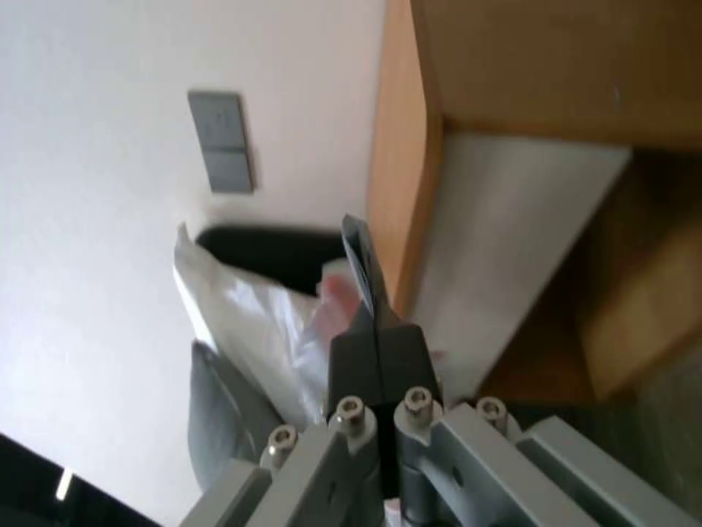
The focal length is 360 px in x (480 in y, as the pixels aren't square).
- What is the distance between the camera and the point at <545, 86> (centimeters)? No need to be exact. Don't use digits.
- Twenty-seven centimetres.
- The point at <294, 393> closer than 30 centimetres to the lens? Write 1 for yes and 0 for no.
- 0
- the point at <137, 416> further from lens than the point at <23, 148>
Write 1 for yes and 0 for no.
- 1
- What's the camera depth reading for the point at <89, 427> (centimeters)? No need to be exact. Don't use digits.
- One hundred sixty-five centimetres.
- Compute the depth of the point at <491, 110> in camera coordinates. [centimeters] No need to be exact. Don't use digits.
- Twenty-five centimetres.
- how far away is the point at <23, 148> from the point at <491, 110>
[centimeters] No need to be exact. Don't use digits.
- Eighty-six centimetres.
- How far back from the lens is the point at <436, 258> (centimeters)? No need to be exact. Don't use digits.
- Thirty-four centimetres.
